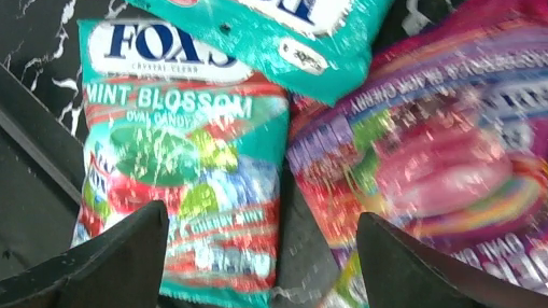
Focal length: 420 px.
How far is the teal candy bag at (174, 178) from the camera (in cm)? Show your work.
True size ≈ 14.1 cm
Edge pixels: (165, 295), (186, 34)
Apparent size = √((186 - 165)² + (295 - 34)²) = 262 px
Depth = focal length · true size / apparent size = 420 · 14.1 / 262 = 22.6 cm
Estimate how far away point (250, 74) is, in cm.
20.4
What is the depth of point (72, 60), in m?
0.275
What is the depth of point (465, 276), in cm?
8.8
